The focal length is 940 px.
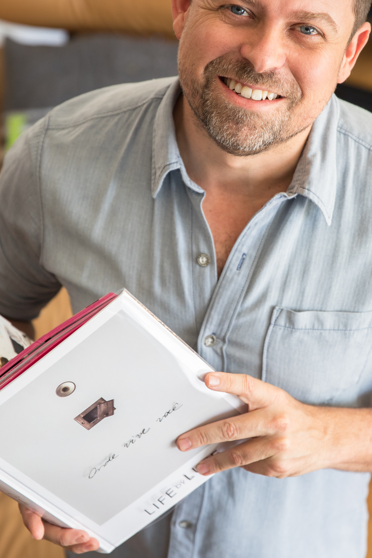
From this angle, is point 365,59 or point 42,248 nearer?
point 42,248

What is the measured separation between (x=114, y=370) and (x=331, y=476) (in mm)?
393

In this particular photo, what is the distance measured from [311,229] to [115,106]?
0.30 m

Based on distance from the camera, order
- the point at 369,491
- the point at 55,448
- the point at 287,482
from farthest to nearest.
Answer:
the point at 369,491, the point at 287,482, the point at 55,448

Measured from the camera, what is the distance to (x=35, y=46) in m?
2.62

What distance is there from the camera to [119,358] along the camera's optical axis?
890mm

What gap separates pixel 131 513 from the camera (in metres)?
1.05

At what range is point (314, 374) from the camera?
3.52ft

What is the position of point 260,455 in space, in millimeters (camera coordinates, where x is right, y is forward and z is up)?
(77, 967, -181)

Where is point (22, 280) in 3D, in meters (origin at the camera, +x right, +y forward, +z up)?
(-0.21, 1.23, 0.00)

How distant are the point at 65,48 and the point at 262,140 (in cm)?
174

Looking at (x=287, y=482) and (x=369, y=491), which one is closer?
(x=287, y=482)

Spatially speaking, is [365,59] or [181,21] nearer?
[181,21]

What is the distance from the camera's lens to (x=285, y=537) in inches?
45.8

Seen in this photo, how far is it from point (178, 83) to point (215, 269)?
9.0 inches

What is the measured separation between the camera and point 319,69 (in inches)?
37.9

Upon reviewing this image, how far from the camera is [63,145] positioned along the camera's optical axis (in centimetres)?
113

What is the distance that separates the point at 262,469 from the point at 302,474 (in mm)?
85

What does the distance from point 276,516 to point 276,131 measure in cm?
47

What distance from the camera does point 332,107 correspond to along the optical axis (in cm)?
108

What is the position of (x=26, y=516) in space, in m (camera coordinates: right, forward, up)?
(-0.18, 1.06, -0.26)

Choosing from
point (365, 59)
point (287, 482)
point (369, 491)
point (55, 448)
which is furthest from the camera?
point (365, 59)

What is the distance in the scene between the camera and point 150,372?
900mm
